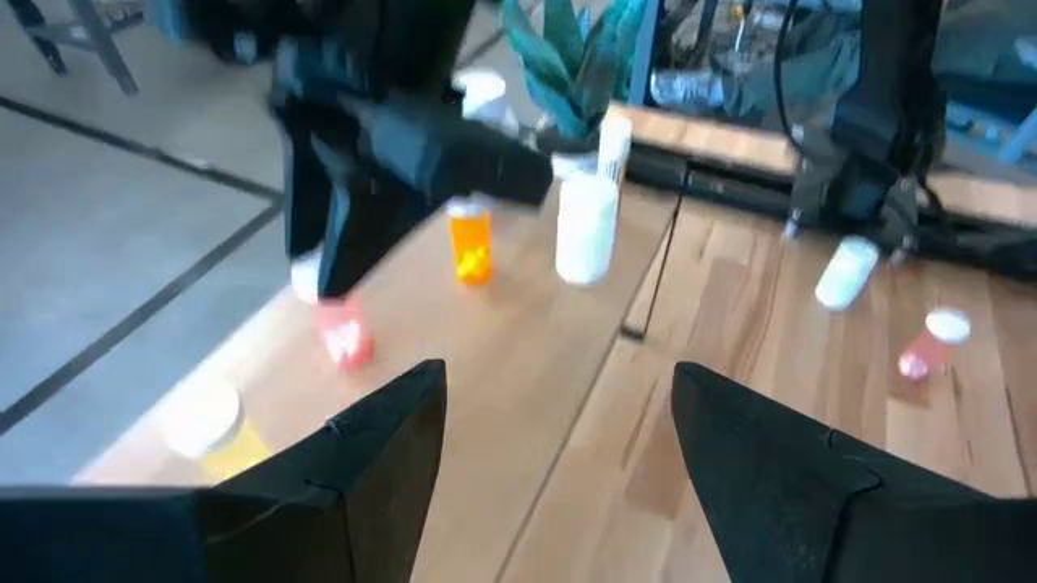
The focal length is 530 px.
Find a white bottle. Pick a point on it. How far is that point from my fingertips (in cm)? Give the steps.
Where the fingertips would meet: at (570, 387), depth ≈ 11.0 cm
White bottle: at (588, 200), depth ≈ 28.9 cm
Forward = object depth − fingertip depth = 28.9 − 11.0 = 17.9 cm
Right of the fingertips ≈ 2.7 cm
Down from the fingertips ≈ -7.2 cm
Straight-line distance = √(forward² + right² + down²) = √(17.9² + 2.7² + (-7.2)²) = 19.5 cm
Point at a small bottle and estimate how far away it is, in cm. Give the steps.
Pixel: (945, 332)
Edges: (904, 376), (961, 311)
Size in the image = √((961 − 904)² + (376 − 311)²) = 86 px
Actual size ≈ 7.0 cm
Distance from the camera = focal length × actual size / size in the image = 530 × 7.0 / 86 = 43.1 cm
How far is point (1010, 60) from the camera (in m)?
1.409
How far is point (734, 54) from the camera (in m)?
2.167
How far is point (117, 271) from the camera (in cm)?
180.9
